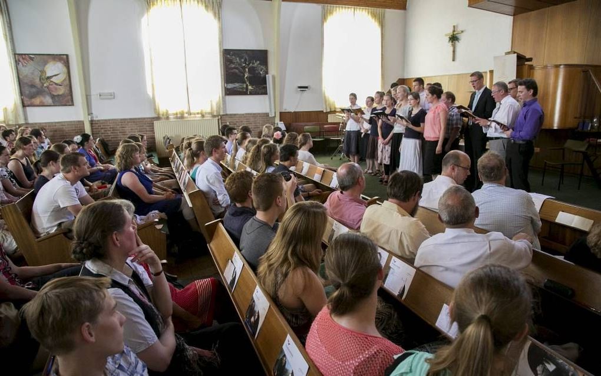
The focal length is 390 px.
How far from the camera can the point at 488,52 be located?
30.8 feet

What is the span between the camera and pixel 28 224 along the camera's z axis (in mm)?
2943

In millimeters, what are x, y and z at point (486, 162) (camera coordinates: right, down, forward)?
(1223, -165, 2537)

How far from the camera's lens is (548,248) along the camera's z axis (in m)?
2.90

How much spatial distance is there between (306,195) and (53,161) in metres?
2.49

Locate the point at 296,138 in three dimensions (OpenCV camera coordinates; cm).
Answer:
(-6, -65, 511)

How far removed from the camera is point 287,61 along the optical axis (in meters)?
11.2

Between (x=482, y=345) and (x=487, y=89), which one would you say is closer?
(x=482, y=345)

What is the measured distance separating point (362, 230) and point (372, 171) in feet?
18.6

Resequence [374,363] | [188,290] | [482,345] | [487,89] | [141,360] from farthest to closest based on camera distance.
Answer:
[487,89] > [188,290] > [141,360] > [374,363] > [482,345]

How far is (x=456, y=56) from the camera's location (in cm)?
1027

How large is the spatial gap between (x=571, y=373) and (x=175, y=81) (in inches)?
413

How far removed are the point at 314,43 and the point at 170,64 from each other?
13.6ft

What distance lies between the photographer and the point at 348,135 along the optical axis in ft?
27.5

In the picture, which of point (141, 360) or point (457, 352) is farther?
point (141, 360)

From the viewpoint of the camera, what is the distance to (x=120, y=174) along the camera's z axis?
12.8ft

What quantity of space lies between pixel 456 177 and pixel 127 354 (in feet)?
8.50

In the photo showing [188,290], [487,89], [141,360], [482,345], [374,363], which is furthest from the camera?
[487,89]

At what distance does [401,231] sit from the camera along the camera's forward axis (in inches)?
82.4

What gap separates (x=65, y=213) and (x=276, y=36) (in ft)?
28.7

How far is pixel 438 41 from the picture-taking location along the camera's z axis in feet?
35.6

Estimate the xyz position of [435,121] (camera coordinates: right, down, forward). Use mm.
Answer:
(1868, -920, 5352)

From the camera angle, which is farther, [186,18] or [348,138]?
[186,18]
